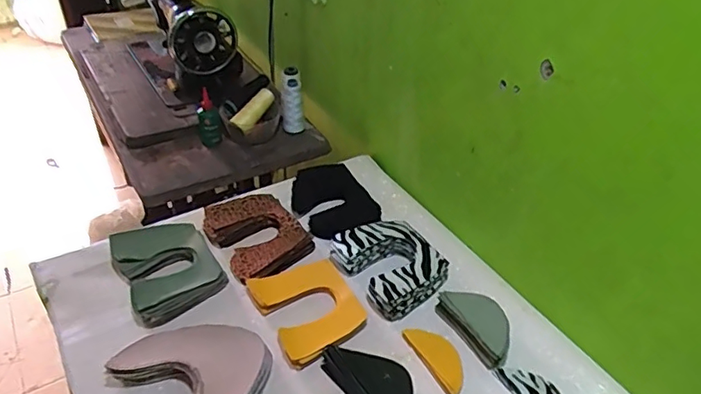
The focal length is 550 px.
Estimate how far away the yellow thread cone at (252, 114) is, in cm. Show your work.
Edge pixels: (237, 127), (273, 93)
Actual size ~ 10.2 cm
Size in the image = sqrt((273 - 237)**2 + (127 - 93)**2) = 50 px
Depth = focal length * actual size / size in the image = 550 * 10.2 / 50 = 112.2 cm
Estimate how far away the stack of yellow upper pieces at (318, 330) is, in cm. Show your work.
Edge pixels: (249, 278), (302, 367)
Actual size ~ 14.4 cm
Size in the image = sqrt((302 - 249)**2 + (367 - 278)**2) = 104 px
Depth = focal length * actual size / size in the image = 550 * 14.4 / 104 = 76.2 cm
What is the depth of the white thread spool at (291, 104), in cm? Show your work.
Edge pixels: (291, 66), (294, 134)
Actual size ~ 14.3 cm
Size in the image = sqrt((294 - 291)**2 + (134 - 66)**2) = 68 px
Depth = focal length * actual size / size in the image = 550 * 14.3 / 68 = 115.7 cm
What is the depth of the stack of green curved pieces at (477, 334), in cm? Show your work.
Edge pixels: (439, 293), (504, 363)
Actual size ~ 13.1 cm
Size in the image = sqrt((504 - 439)**2 + (363 - 293)**2) = 96 px
Depth = focal length * actual size / size in the image = 550 * 13.1 / 96 = 75.1 cm
